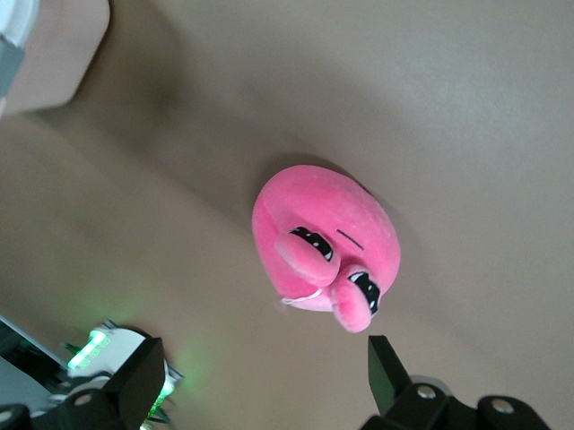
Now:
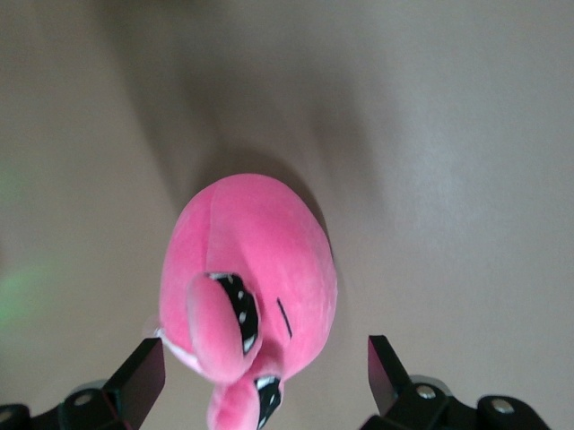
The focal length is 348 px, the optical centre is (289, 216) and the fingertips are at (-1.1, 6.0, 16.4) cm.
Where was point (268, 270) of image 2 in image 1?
[320, 215]
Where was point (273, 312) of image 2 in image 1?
[339, 238]
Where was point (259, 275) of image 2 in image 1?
[316, 221]
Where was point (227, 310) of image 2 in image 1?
[302, 241]
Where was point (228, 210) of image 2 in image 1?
[275, 199]
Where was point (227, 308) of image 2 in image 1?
[301, 241]
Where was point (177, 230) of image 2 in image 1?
[255, 233]
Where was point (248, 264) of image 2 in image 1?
[306, 219]
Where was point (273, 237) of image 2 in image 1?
[312, 196]
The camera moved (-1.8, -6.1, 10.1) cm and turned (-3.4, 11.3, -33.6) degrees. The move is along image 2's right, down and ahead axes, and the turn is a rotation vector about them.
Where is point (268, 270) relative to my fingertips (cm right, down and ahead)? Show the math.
In image 1: (320, 215)
Lens distortion: small
With the camera's turn undone = (320, 215) rotated by (3.4, -11.3, 33.6) degrees = (256, 193)
Shift in y = 193 − 270 = -77 px
Pixels from centre = 193 − 216 = -23 px
Depth = (focal length × move down − pixels from centre × move ahead) ÷ shift = (348 × (-6.1) − (-23) × 10.1) ÷ (-77) = (-2122.8 − (-232.3)) ÷ (-77) = -1890.5 ÷ (-77) = 24.6 cm
Right of the camera = (x − centre x) × depth ÷ focal length = (268 − 289) × 24.6 ÷ 348 = -1.5 cm
Down from the camera = (y − centre y) × depth ÷ focal length = (270 − 216) × 24.6 ÷ 348 = 3.8 cm
From the fingertips = (right, down, depth) − fingertips = (-1.5, 3.8, 24.6) − (-1.1, 6.0, 16.4) = (-0.4, -2.2, 8.2) cm
Between the fingers? no
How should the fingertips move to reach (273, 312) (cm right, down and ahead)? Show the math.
In image 1: (339, 238)
Lens distortion: small
With the camera's turn undone = (339, 238) rotated by (3.4, -11.3, 33.6) degrees = (259, 223)
Shift in y = 223 − 312 = -89 px
Pixels from centre = 223 − 216 = 7 px
Depth = (focal length × move down − pixels from centre × move ahead) ÷ shift = (348 × (-6.1) − 7 × 10.1) ÷ (-89) = (-2122.8 − 70.7) ÷ (-89) = -2193.5 ÷ (-89) = 24.6 cm
Right of the camera = (x − centre x) × depth ÷ focal length = (273 − 289) × 24.6 ÷ 348 = -1.1 cm
Down from the camera = (y − centre y) × depth ÷ focal length = (312 − 216) × 24.6 ÷ 348 = 6.8 cm
From the fingertips = (right, down, depth) − fingertips = (-1.1, 6.8, 24.6) − (-1.1, 6.0, 16.4) = (0.0, 0.8, 8.2) cm
Between the fingers? no
